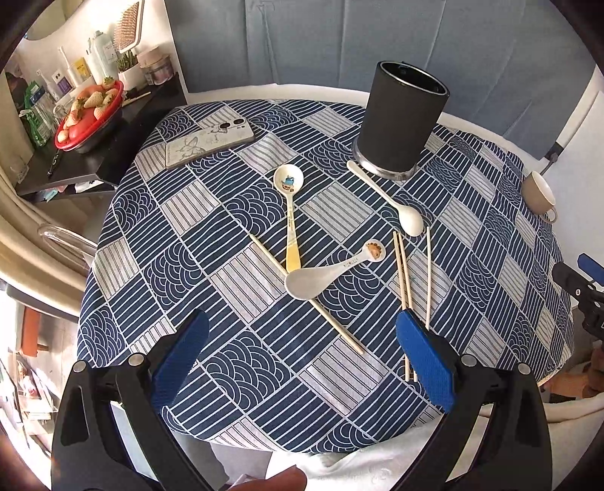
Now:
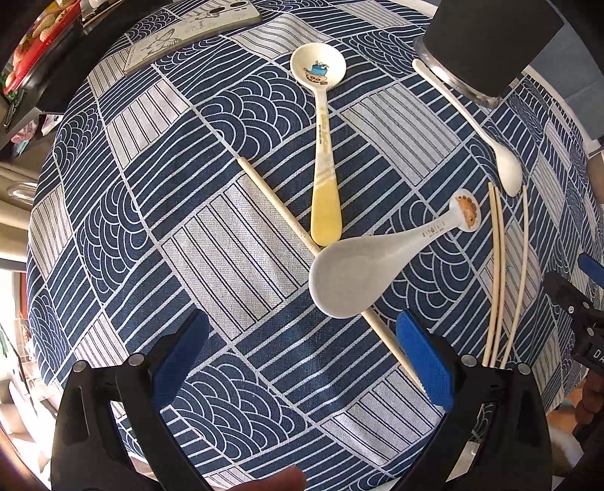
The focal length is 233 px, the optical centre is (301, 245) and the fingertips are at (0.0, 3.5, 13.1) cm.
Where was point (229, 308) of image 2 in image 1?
[247, 306]
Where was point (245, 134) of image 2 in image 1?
[252, 222]
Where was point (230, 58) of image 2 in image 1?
[239, 171]
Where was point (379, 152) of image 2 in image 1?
[321, 227]
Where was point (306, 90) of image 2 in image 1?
[282, 195]
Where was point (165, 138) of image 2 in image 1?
[207, 220]
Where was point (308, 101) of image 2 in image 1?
[284, 202]
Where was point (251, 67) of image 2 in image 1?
[252, 179]
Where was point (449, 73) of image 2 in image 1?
[372, 164]
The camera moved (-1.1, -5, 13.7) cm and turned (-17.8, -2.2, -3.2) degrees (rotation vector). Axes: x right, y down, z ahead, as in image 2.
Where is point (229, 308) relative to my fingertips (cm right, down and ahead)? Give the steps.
In image 1: (247, 306)
Lens distortion: small
Without the rotation = (247, 306) rotated by (17.8, 2.2, 3.2) degrees = (257, 229)
Parallax in y = 229 - 308 = -79 px
Pixels from centre = 229 - 245 = -16 px
Depth = (focal length * move down - pixels from centre * move ahead) / parallax = (233 * (-5) - (-16) * 13.7) / (-79) = (-1165 - (-219.2)) / (-79) = -945.8 / (-79) = 12.0 cm
Right of the camera ≈ -3.9 cm
Down from the camera ≈ 3.4 cm
Offset = (right, down, depth) - fingertips = (-3.9, 3.4, 12.0) - (0.0, 3.5, 13.1) = (-3.9, -0.1, -1.1) cm
If I closed now, would that point be between the fingertips? maybe
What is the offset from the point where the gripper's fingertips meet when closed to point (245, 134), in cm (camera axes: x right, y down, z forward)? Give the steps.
In image 1: (252, 222)
Lens distortion: too large to triangulate
Depth ≈ 13.7 cm
Right of the camera ≈ -3.6 cm
Down from the camera ≈ -7.3 cm
Offset = (right, down, depth) - fingertips = (-3.6, -7.3, 13.7) - (0.0, 3.5, 13.1) = (-3.6, -10.8, 0.6) cm
If I closed now, would that point be between the fingertips? no
